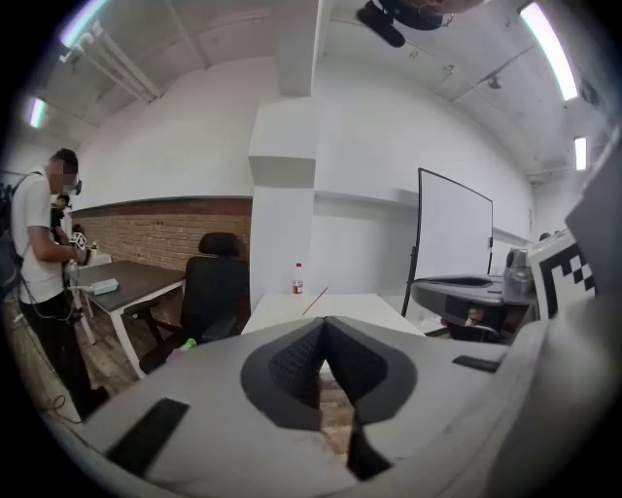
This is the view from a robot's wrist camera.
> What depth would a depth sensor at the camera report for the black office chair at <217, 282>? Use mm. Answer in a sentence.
Looking through the camera, the black office chair at <217, 282> is about 904 millimeters away.
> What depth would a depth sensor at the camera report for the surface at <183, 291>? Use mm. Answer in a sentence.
Looking through the camera, the surface at <183, 291> is about 939 millimeters away.
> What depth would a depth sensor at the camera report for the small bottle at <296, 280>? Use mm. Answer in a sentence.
Looking through the camera, the small bottle at <296, 280> is about 854 millimeters away.
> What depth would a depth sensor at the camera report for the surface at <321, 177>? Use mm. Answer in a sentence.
Looking through the camera, the surface at <321, 177> is about 937 millimeters away.
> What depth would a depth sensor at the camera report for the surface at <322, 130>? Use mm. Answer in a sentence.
Looking through the camera, the surface at <322, 130> is about 906 millimeters away.
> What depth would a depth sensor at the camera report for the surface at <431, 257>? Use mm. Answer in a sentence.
Looking through the camera, the surface at <431, 257> is about 911 millimeters away.
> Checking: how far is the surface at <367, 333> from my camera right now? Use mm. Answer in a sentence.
The distance between the lens and the surface at <367, 333> is 78 millimeters.
